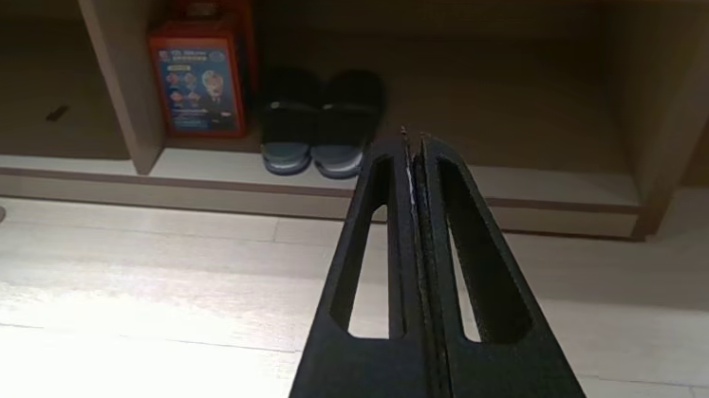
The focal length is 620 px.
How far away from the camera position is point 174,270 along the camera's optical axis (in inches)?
37.81

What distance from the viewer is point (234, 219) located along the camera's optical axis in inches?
40.71

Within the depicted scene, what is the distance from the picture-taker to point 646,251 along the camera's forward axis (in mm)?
968

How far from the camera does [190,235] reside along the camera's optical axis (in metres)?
1.01

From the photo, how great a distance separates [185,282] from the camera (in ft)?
3.10

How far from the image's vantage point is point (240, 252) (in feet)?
3.22

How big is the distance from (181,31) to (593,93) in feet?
2.42

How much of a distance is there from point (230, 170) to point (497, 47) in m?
0.61

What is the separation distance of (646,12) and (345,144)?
51.1 centimetres

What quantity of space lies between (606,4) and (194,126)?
2.603 ft

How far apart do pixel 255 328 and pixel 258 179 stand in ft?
0.80

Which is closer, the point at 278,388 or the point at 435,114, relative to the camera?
the point at 278,388

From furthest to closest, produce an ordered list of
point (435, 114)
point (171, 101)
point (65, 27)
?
point (65, 27), point (435, 114), point (171, 101)

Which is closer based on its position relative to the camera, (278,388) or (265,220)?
(278,388)

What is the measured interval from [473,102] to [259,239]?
46.1 cm

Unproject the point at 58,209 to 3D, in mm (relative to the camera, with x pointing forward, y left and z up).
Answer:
(1056, 505, -18)

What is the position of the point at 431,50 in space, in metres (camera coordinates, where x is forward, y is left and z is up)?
(1.250, -0.157, 0.304)

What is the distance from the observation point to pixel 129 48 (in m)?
0.91

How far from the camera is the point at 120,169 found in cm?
102.2

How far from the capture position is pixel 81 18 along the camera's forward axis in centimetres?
136.8

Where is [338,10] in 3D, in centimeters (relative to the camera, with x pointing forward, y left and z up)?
(129.7, 3.3, 40.0)

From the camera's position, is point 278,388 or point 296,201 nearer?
point 278,388

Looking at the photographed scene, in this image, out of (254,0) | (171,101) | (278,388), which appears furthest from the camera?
(254,0)
